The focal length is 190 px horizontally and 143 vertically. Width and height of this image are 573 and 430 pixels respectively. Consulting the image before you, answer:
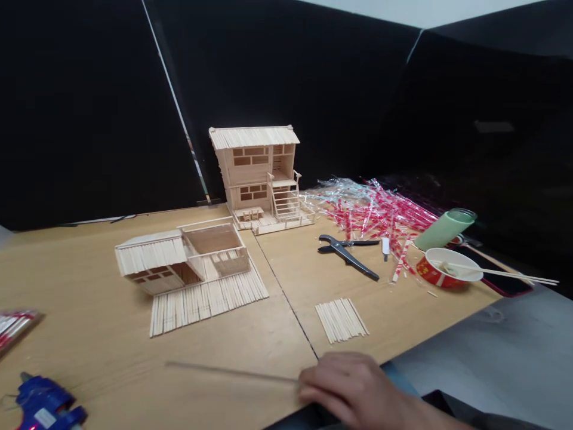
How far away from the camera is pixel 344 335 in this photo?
32.8 centimetres

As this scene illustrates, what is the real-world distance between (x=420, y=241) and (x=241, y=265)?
1.609 ft

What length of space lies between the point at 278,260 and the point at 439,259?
0.374 metres

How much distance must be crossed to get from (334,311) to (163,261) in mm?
341

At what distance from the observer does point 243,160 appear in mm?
479

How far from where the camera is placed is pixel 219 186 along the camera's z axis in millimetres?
619

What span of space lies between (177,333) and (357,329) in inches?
12.55

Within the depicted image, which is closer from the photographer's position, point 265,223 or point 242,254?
point 242,254

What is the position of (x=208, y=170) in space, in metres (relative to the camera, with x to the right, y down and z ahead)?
(-0.237, -0.180, 0.574)

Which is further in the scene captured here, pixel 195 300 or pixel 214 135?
pixel 214 135

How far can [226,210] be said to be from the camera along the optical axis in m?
0.658

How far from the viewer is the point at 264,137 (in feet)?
1.530

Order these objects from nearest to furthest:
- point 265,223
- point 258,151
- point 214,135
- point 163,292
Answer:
point 163,292 < point 214,135 < point 258,151 < point 265,223

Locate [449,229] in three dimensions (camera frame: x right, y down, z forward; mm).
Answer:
(396, 46, 459)

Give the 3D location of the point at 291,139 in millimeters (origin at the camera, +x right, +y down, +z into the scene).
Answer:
(11, -255, 487)

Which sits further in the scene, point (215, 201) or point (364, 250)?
point (215, 201)

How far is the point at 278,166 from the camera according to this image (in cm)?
62.9

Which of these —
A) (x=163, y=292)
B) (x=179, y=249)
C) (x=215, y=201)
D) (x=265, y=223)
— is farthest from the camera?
(x=215, y=201)

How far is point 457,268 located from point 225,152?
631mm

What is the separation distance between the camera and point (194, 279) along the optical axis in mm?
410

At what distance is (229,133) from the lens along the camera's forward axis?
0.443m

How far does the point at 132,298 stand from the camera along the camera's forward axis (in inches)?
14.46

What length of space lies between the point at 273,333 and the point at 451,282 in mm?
397
